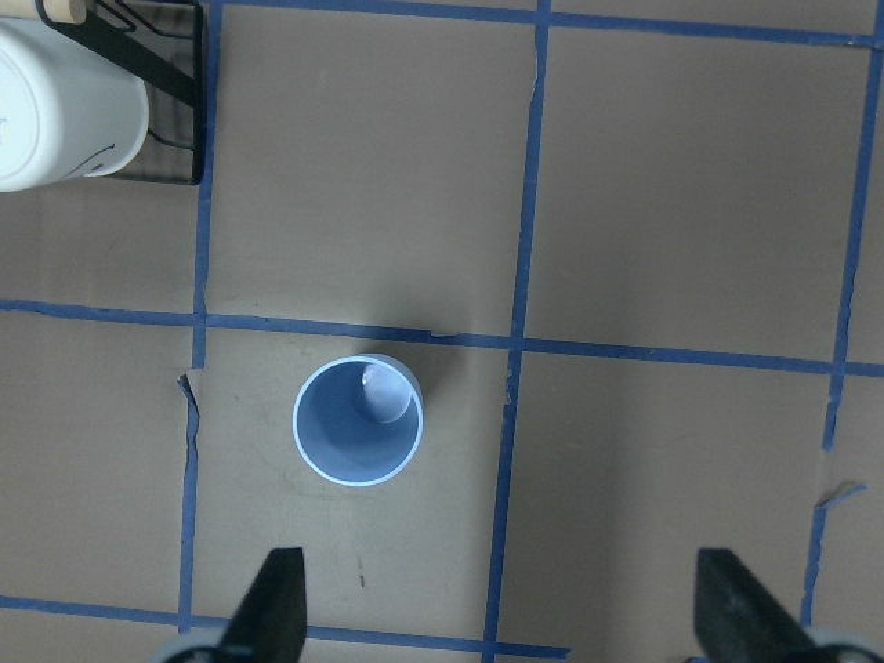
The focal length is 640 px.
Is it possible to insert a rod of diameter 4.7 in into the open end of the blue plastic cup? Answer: no
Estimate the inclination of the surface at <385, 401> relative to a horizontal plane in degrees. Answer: roughly 2°
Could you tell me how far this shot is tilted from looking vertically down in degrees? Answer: roughly 4°
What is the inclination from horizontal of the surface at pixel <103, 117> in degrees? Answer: roughly 89°
